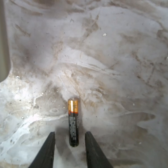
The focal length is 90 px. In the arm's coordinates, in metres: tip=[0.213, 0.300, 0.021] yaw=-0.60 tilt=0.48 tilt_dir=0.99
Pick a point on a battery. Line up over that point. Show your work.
Battery: at (73, 122)
Going straight down, the gripper lands at: (69, 136)
Offset right in the picture ~ 0.004 m
Offset up in the picture ~ 0.014 m
Picture right, in the arm's axes = (cos(yaw), sin(yaw)) = (cos(-0.60), sin(-0.60)) = (0.825, -0.565)
Picture up, in the arm's axes = (-sin(yaw), cos(yaw)) = (0.565, 0.825)
Move = offset right * picture right + offset up * picture up = 0.004 * (0.825, -0.565) + 0.014 * (0.565, 0.825) = (0.011, 0.009) m
Target = tip + move = (0.213, 0.300) + (0.011, 0.009) = (0.224, 0.309) m
Length of the move = sqrt(0.011**2 + 0.009**2) = 0.014 m
Already lined up (within 0.02 m)? 0.014 < 0.02, so yes
